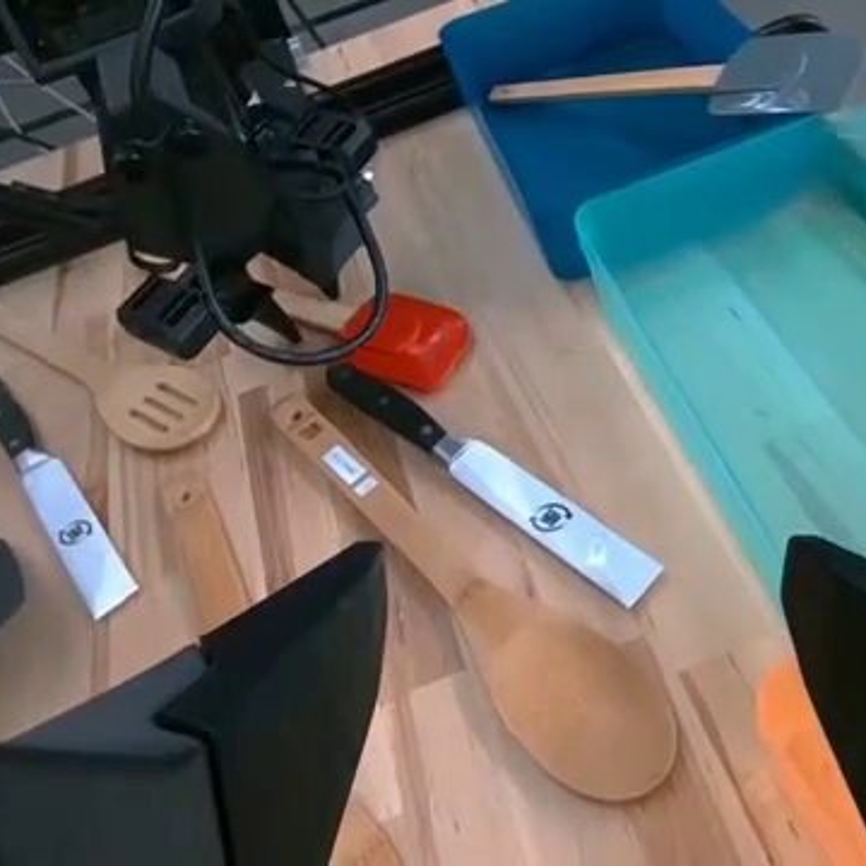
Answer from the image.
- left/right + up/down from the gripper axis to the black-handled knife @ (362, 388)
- The gripper should go 109 mm left and 80 mm down.
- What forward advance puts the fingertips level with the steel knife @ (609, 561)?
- 237 mm or so.
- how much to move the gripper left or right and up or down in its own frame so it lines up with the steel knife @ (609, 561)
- The alignment correction needed for the steel knife @ (609, 561) in the end effector's frame is 29 mm right and 134 mm down.
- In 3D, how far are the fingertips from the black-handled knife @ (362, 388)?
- That's about 372 mm.
